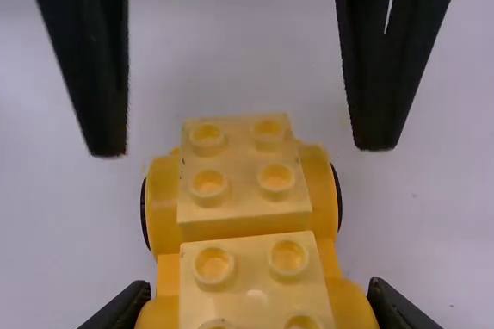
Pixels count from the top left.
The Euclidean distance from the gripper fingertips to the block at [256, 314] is 0.028 m.
